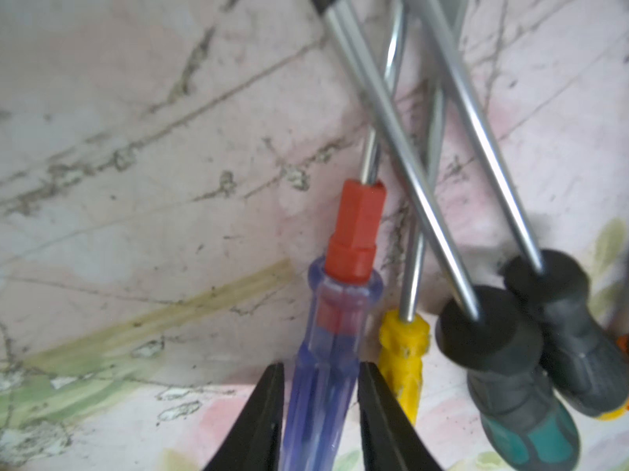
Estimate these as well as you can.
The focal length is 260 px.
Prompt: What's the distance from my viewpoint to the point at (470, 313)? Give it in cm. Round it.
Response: About 8 centimeters from the camera.

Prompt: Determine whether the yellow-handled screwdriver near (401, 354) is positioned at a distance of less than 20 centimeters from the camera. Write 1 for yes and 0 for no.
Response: 1

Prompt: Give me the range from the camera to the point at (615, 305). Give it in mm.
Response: Its depth is about 114 millimeters.

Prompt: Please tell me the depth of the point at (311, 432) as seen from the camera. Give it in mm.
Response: Roughly 85 millimeters.

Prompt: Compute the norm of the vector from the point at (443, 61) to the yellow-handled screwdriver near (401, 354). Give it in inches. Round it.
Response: Looks like 3 inches.

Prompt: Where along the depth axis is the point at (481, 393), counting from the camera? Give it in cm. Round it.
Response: About 9 centimeters from the camera.

